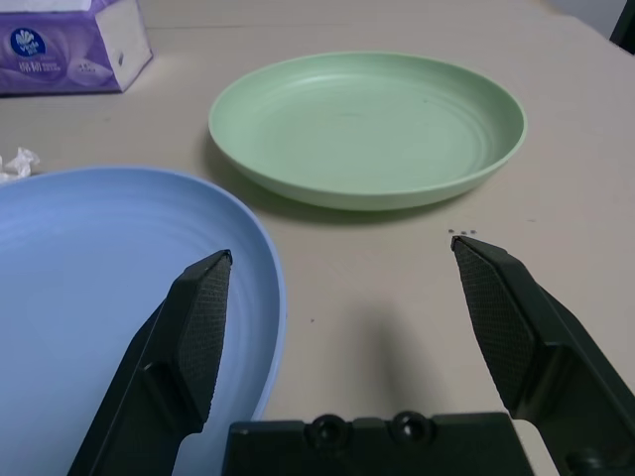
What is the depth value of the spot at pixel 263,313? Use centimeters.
Relative to the camera, the spot at pixel 263,313 sits at a depth of 15.8 cm.
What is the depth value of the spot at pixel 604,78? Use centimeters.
Relative to the camera, the spot at pixel 604,78 sits at a depth of 34.2 cm.
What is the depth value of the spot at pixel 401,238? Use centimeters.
Relative to the camera, the spot at pixel 401,238 sits at a depth of 20.3 cm.
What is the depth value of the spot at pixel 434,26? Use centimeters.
Relative to the camera, the spot at pixel 434,26 sits at a depth of 46.3 cm.
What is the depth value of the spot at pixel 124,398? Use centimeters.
Relative to the camera, the spot at pixel 124,398 sits at a depth of 7.1 cm.
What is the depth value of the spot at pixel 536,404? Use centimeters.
Relative to the camera, the spot at pixel 536,404 sits at a depth of 8.3 cm.
